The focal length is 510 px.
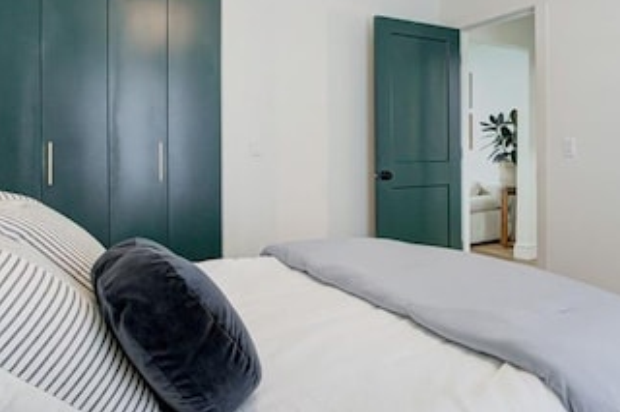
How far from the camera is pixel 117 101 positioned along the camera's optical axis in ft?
9.65

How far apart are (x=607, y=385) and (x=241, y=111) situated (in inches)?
107

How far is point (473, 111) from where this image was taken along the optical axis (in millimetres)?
6154

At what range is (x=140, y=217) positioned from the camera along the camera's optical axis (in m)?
3.08

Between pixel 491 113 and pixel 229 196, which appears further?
pixel 491 113

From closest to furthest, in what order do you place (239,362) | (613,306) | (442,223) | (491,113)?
(239,362) → (613,306) → (442,223) → (491,113)

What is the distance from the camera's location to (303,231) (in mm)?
3569

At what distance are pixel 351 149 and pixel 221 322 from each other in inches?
115

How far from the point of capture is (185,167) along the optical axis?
316cm

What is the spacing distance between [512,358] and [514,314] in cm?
18

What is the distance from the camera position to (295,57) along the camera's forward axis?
3440 millimetres

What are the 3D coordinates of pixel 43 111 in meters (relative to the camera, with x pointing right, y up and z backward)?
(-1.32, 0.50, -2.78)

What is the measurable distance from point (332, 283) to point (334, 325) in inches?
13.9

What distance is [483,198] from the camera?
19.2 feet

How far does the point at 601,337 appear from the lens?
42.2 inches

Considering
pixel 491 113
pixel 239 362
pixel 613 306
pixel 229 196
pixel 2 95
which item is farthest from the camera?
pixel 491 113

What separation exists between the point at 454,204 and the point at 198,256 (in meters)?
1.96

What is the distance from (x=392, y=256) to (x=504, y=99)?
5.26 meters

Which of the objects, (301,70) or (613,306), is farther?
(301,70)

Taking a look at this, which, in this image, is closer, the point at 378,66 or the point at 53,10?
the point at 53,10

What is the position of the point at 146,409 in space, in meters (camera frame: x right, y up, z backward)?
(-0.25, -0.32, -0.92)

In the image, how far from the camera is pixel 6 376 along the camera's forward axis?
0.79m

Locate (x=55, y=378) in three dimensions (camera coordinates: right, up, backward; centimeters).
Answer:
(-35, -24, -83)
